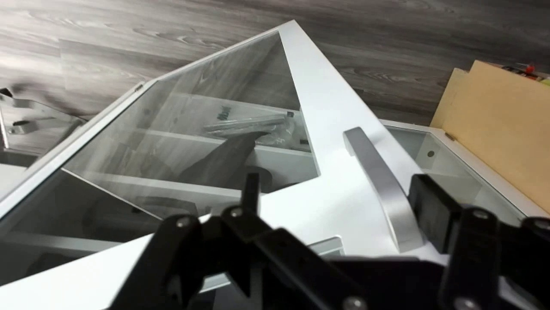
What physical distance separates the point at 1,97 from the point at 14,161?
301mm

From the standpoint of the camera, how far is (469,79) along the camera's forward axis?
121.4cm

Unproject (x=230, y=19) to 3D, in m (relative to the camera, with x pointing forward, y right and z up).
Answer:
(1.201, -0.180, 0.519)

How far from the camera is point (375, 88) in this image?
53.07 inches

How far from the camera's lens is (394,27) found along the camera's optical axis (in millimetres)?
1231

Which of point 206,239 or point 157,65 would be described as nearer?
point 206,239

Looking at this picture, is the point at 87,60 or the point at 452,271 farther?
the point at 87,60

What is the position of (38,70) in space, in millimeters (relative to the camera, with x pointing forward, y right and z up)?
(1278, -969, 346)

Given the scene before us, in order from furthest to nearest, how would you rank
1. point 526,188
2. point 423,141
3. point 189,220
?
point 423,141 → point 526,188 → point 189,220

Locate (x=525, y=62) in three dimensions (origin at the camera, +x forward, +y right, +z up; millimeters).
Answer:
(1312, 1030, 390)

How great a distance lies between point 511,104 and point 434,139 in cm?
29.4

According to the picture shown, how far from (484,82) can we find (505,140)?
0.249 metres

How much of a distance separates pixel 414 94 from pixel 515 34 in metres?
0.431

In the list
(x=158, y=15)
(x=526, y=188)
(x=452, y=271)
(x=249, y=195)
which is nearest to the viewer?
(x=452, y=271)

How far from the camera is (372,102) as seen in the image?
1.375 metres

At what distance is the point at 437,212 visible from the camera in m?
0.135

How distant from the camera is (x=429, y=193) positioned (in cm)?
14.1

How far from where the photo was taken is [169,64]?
4.197 feet

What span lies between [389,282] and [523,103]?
1.137 meters

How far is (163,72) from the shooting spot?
1.294 m

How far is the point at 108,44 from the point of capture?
4.052 feet

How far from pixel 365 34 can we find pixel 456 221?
1.256 metres

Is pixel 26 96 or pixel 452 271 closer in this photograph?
pixel 452 271
